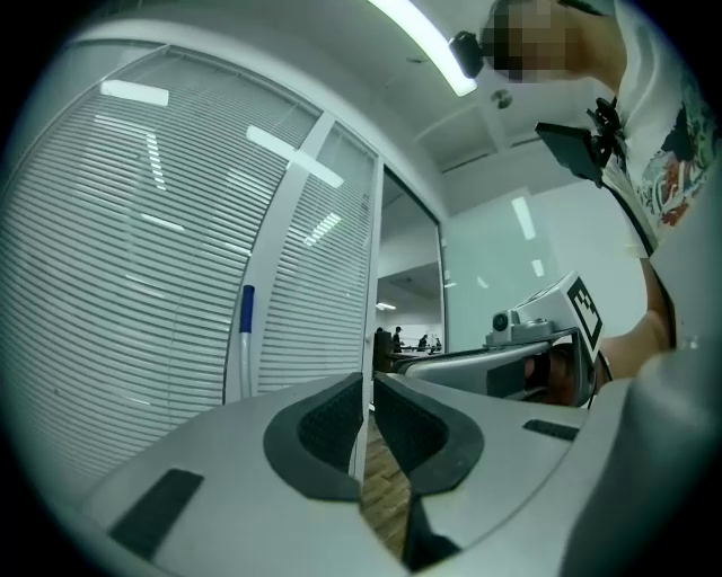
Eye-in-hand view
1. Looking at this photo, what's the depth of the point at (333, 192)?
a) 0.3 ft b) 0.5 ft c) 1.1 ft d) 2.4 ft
d
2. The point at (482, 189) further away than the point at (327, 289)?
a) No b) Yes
b
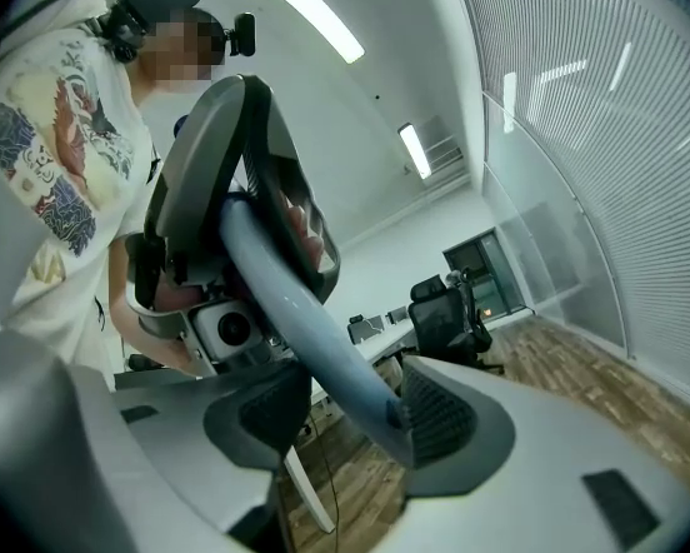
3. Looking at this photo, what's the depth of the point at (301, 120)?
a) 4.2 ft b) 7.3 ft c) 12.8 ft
b
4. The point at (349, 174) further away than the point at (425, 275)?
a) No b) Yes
a
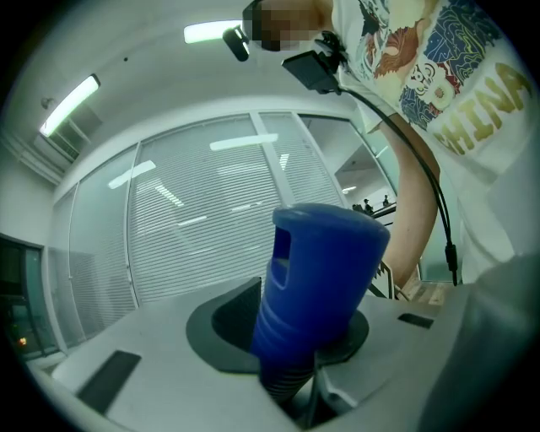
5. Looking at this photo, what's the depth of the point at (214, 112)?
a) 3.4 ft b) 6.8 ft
a
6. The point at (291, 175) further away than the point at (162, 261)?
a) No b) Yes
b
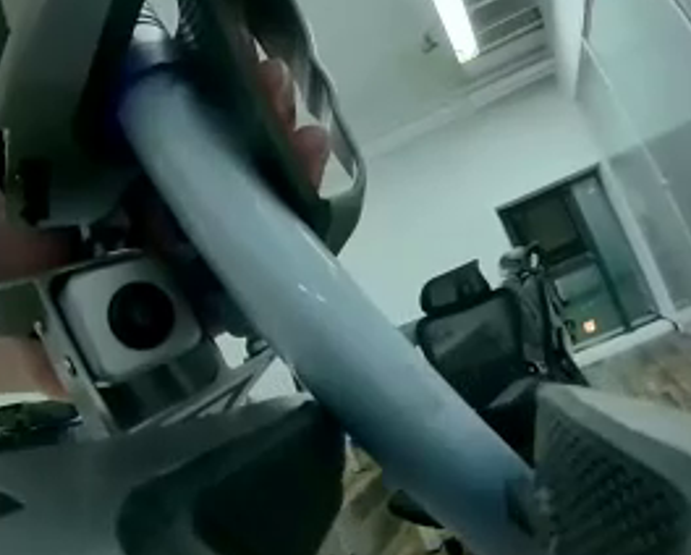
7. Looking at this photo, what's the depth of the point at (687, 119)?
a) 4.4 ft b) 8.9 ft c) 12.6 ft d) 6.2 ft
a
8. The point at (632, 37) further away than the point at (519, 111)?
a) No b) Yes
a
